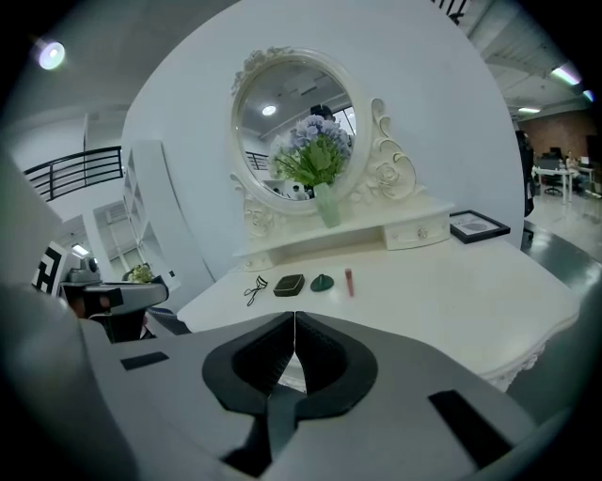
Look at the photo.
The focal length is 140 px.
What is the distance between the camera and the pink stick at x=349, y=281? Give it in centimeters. ~28.2 cm
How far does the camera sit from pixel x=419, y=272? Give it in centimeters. ~21.9 cm
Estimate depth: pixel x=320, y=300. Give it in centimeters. ~27.0 cm
